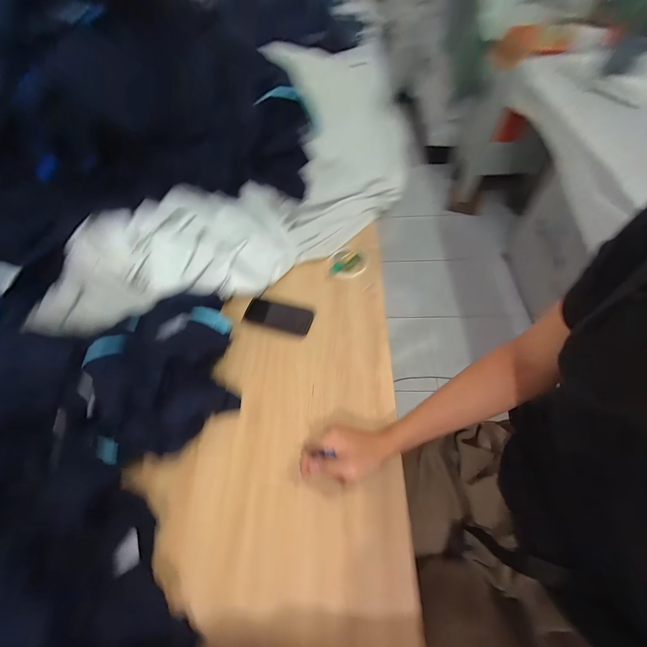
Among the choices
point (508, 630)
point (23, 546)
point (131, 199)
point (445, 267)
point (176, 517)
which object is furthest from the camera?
point (445, 267)

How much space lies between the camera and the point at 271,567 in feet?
1.570

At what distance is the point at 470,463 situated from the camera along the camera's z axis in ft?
1.649

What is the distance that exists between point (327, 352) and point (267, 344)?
12.6 centimetres

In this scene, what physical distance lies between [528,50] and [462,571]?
7.601 feet

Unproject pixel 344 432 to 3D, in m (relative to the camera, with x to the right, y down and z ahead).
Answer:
(0.033, 0.169, 0.477)

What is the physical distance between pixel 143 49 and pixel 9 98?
28.0 centimetres

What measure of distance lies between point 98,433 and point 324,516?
1.295 feet

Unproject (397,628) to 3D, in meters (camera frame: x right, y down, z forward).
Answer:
(0.098, 0.407, 0.408)

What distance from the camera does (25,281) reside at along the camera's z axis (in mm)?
682

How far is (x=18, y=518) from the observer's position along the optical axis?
352 mm

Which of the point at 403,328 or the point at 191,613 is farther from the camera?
the point at 403,328

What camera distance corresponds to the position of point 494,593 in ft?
1.422

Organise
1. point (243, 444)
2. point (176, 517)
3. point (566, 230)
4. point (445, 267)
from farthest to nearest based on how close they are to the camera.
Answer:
point (445, 267) > point (566, 230) > point (243, 444) > point (176, 517)

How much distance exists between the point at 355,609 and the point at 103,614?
32.2 cm

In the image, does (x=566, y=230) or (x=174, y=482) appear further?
(x=566, y=230)

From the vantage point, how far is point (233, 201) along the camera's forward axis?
714 millimetres

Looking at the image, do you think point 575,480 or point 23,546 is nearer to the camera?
point 23,546

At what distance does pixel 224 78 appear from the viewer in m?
0.628

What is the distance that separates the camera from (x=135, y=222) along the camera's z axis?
2.135 feet

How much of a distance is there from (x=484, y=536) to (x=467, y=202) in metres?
2.152

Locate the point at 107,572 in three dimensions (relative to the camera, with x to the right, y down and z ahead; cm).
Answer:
(-27.7, 32.0, 39.3)

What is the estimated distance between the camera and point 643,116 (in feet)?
3.343
